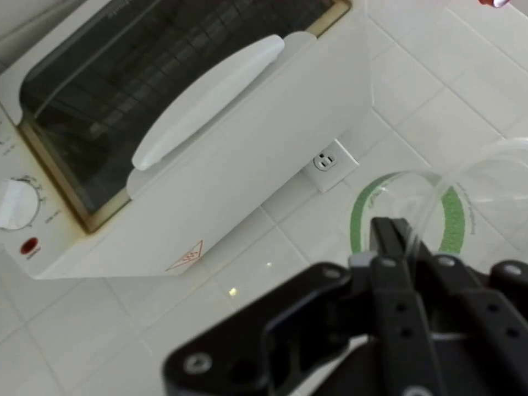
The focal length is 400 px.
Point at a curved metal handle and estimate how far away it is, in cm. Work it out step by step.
Position in the image: (217, 87)
Opposite edges: (132, 160), (277, 35)
Apparent size = sqrt((277 - 132)^2 + (160 - 35)^2) = 191 px
Actual size ≈ 14.5 cm
Distance = focal length * actual size / apparent size = 400 * 14.5 / 191 = 30.4 cm
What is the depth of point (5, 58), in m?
0.374
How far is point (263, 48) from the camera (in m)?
0.301
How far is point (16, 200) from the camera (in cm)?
32.2
